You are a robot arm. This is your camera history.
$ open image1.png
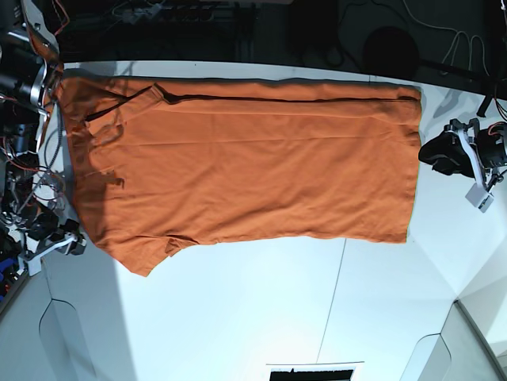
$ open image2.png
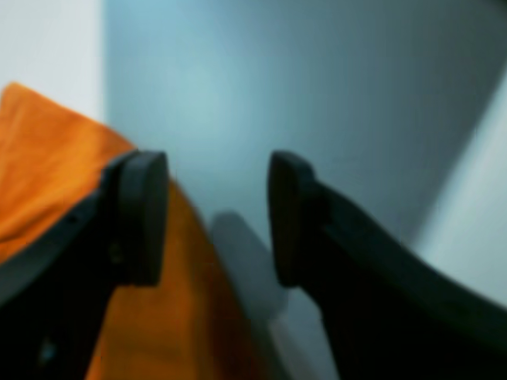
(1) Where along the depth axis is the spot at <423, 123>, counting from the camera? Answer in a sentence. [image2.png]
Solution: That's 5.7 in.
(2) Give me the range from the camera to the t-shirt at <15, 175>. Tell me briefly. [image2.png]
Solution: 6.9 in, roughly.
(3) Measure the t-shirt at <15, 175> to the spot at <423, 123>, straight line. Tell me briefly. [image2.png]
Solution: About 8.5 in.
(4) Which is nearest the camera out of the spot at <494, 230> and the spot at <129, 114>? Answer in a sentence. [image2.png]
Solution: The spot at <494, 230> is nearer the lens.
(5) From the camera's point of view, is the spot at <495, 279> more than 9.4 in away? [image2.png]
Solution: no
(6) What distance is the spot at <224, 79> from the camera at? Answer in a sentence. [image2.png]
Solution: I'd estimate 6.4 in.
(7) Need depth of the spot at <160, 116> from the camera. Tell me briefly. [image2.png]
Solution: Looks like 6.5 in.
